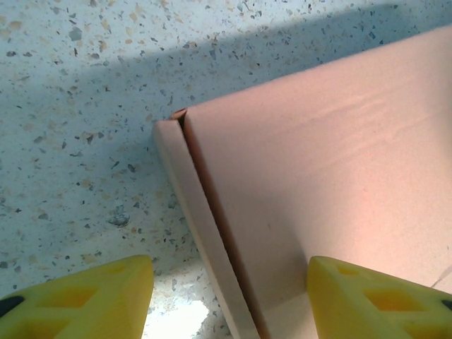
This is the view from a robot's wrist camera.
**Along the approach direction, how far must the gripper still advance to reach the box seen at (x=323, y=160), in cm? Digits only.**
2.2

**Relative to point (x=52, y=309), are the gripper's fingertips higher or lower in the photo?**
higher

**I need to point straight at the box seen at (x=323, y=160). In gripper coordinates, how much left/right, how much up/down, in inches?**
right 1.3 / up 1.2

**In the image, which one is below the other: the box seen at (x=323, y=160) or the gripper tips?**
the gripper tips

